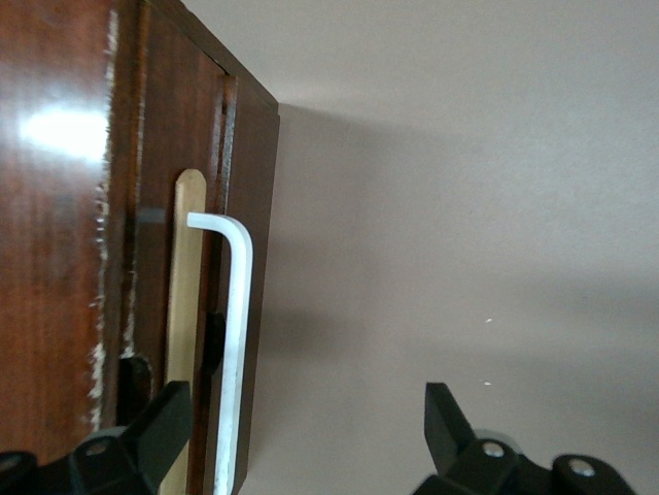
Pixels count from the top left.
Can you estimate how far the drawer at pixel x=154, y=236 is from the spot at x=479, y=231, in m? 0.252
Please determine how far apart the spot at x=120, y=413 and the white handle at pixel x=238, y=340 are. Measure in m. 0.058
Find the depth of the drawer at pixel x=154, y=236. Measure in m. 0.172
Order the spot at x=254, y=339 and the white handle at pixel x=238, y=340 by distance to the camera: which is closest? white handle at pixel x=238, y=340
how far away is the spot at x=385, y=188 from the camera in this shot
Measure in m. 0.334
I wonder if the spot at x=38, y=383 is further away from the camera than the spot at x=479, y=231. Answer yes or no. no
